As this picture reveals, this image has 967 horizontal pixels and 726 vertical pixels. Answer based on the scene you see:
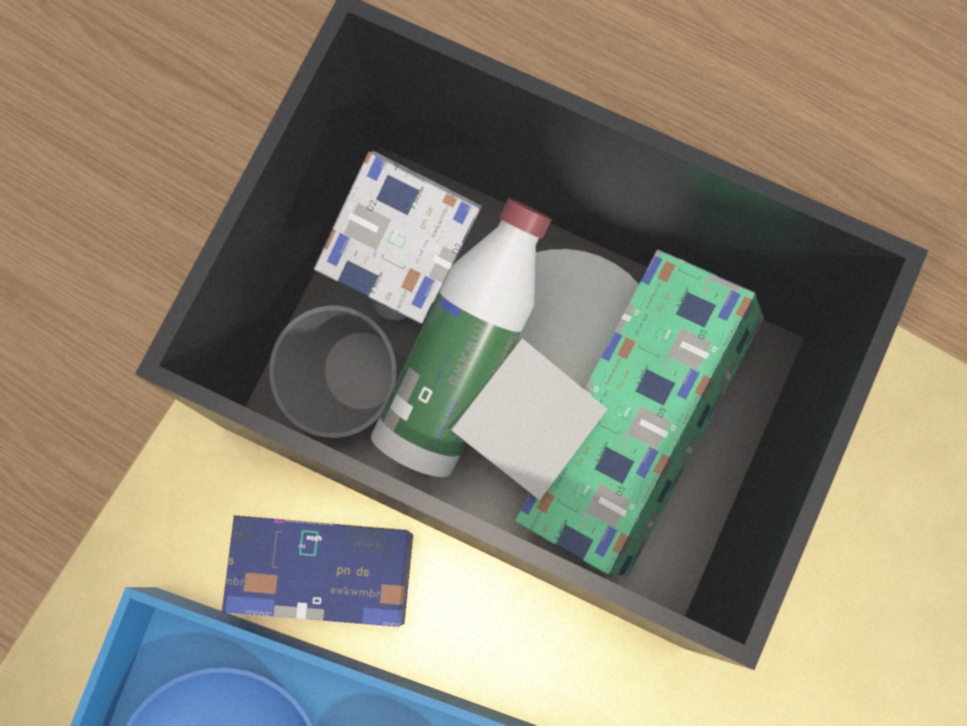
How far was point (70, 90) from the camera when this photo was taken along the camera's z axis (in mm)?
1691

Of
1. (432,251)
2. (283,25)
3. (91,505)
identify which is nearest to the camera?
(432,251)

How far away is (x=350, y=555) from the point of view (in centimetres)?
78.1

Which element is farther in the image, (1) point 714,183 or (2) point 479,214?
(2) point 479,214

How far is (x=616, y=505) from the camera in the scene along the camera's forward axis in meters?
0.741

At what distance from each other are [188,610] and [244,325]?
0.634 feet

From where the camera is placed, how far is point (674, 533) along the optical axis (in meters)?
0.852

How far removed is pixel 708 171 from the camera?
67.8 centimetres

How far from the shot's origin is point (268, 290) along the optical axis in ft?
2.608

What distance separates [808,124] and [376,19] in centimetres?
113.0

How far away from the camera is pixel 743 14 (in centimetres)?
171.3

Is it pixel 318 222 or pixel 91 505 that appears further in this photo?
pixel 91 505

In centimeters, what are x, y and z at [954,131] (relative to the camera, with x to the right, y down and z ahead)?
(68.3, -33.5, 167.8)

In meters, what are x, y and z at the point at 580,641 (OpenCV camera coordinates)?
(0.070, 0.202, 0.840)

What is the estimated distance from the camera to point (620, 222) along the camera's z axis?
82.5cm

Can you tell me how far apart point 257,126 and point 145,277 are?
10.69 inches

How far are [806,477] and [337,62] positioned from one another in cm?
37.8
